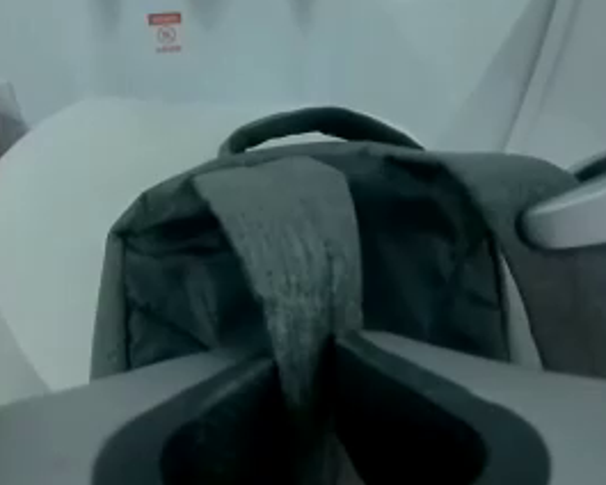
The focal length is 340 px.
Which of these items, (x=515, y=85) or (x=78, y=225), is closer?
(x=78, y=225)

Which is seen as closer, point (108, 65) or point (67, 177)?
point (67, 177)

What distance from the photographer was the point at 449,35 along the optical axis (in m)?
0.666

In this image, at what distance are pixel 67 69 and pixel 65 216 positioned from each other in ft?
1.550

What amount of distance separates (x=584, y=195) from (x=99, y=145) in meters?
0.327

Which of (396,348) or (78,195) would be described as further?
(78,195)

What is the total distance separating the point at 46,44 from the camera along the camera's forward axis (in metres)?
0.470

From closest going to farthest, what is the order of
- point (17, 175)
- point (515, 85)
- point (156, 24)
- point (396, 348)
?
point (396, 348) < point (17, 175) < point (156, 24) < point (515, 85)

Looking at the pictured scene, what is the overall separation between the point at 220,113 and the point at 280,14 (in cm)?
13.8

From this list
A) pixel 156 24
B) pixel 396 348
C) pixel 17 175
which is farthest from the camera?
pixel 156 24

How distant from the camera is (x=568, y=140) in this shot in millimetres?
793

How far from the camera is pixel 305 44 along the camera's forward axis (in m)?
0.340

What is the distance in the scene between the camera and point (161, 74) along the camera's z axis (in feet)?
1.060

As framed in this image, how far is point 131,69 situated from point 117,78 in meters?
0.018

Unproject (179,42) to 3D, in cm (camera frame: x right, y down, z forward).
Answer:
(-13.1, -20.3, 30.5)

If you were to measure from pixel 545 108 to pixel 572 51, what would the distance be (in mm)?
183

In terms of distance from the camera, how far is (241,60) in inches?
13.30

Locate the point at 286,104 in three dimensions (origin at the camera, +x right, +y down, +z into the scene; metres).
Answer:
(-0.019, -0.155, 0.365)

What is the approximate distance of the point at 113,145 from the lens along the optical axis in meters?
0.251

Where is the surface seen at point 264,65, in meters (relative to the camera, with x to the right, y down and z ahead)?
(-0.045, -0.196, 0.348)

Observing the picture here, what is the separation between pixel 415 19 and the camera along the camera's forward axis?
620 mm

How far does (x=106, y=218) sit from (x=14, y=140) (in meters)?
0.587

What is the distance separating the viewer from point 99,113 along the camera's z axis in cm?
25.3
